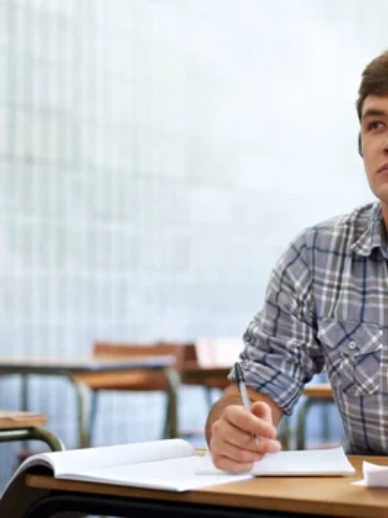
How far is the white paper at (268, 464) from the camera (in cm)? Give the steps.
Edge pixels: (200, 462), (350, 462)
Real size ≈ 18.7 cm
Apparent size = 350 - 200 = 150 px
Focal length ≈ 960 px
Depth = focal length × real size / apparent size = 960 × 18.7 / 150 = 119.7 cm
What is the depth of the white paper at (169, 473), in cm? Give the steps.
Edge pixels: (66, 474), (250, 478)
Real size ≈ 21.6 cm
Apparent size = √((250 - 66)² + (478 - 474)²) = 184 px
Depth = focal length × real size / apparent size = 960 × 21.6 / 184 = 112.7 cm
